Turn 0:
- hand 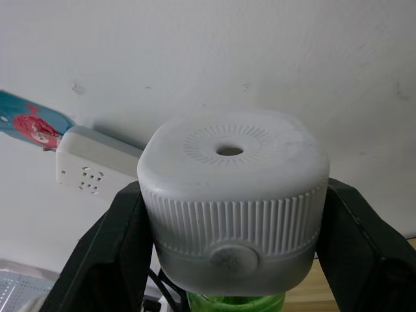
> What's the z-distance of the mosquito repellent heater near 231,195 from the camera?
6.2 cm
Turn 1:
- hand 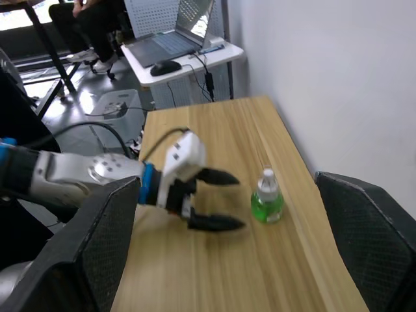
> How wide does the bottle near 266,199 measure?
4.0 cm
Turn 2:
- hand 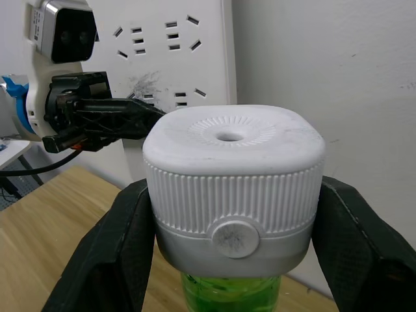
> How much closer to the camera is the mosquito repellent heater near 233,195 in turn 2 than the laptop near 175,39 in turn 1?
104.2 cm
